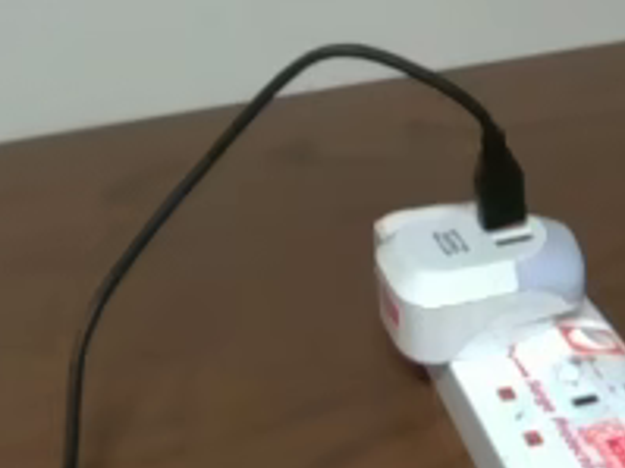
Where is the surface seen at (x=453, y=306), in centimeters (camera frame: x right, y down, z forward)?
(4.7, 2.4, 34.0)

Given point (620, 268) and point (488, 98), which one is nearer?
point (620, 268)

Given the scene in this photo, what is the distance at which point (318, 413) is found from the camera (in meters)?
0.370

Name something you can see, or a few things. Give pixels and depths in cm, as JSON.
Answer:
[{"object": "socket", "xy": [598, 450], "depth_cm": 30.2}, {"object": "charger", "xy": [463, 287], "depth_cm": 34.0}]

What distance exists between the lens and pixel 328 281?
0.443 meters

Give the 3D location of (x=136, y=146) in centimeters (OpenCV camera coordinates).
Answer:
(-10.1, -5.0, 58.1)

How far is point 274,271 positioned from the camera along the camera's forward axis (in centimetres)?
45.5

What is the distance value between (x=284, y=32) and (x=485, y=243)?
0.952ft

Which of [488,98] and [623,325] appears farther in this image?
[488,98]

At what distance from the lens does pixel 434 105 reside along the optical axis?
0.591m

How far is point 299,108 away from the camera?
60.6cm

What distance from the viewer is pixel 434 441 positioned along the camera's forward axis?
35.2cm

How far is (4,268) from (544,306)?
0.865ft

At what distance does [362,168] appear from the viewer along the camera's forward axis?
530 millimetres

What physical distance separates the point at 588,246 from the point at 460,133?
0.426 ft

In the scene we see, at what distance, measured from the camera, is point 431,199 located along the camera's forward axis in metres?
0.495

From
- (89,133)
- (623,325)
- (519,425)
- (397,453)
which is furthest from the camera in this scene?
(89,133)

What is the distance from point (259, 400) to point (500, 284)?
10.3 cm
